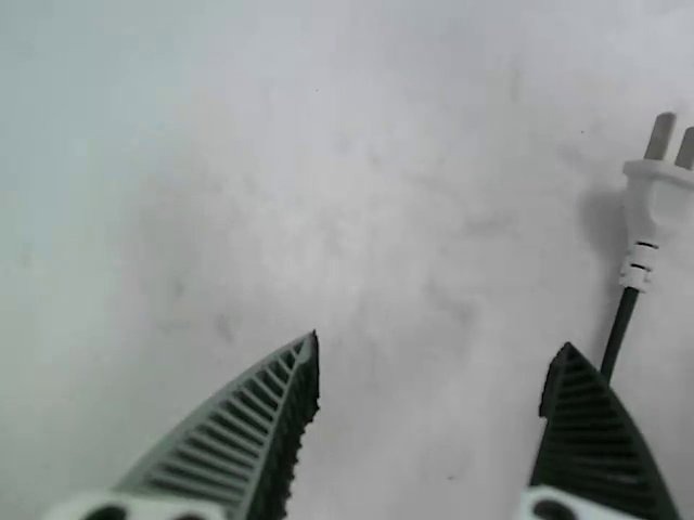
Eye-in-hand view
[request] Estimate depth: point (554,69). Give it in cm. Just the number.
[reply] 18.0
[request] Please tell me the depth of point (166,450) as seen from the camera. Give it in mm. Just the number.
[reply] 84
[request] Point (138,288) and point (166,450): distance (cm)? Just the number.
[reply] 12.4
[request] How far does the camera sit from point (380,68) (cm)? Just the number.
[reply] 19.7
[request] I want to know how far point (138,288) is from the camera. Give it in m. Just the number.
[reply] 0.195
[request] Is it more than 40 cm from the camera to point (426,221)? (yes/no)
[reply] No
